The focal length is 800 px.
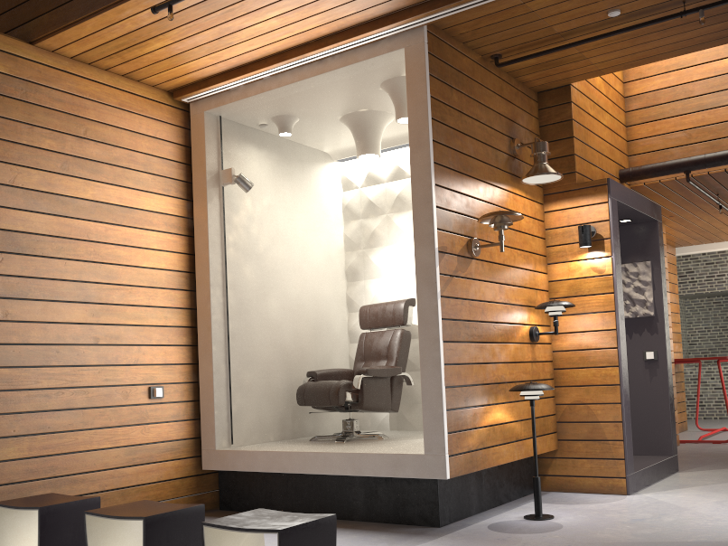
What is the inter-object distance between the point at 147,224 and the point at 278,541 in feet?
10.6

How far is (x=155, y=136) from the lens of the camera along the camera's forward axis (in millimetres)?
5767

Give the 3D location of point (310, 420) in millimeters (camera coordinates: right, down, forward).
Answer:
(-442, 1216, 6521)

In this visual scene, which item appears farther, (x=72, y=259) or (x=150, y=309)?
(x=150, y=309)

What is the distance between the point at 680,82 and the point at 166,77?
14.3 feet

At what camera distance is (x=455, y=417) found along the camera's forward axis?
472 cm

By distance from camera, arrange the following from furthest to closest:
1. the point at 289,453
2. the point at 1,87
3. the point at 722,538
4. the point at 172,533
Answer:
the point at 289,453
the point at 1,87
the point at 722,538
the point at 172,533

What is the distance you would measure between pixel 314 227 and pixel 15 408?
3.00 m

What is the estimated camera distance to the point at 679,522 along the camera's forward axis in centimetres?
461

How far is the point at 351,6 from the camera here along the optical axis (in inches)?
186

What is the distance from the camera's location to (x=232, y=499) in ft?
18.9

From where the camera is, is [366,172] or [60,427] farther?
[366,172]

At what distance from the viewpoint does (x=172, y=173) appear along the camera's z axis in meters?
5.85

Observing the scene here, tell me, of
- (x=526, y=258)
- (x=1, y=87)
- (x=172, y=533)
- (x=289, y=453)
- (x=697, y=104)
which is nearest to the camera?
(x=172, y=533)

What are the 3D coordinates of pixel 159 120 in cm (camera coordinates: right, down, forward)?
(-147, -109, 583)

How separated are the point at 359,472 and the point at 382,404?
102 centimetres

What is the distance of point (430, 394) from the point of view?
184 inches

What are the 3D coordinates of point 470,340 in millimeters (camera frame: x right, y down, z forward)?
(662, 420, 4969)

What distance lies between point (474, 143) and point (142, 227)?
2.33m

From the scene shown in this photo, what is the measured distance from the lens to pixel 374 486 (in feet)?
16.6

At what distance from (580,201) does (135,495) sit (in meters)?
3.82

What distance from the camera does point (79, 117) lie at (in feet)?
17.2

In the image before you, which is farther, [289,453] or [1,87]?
[289,453]
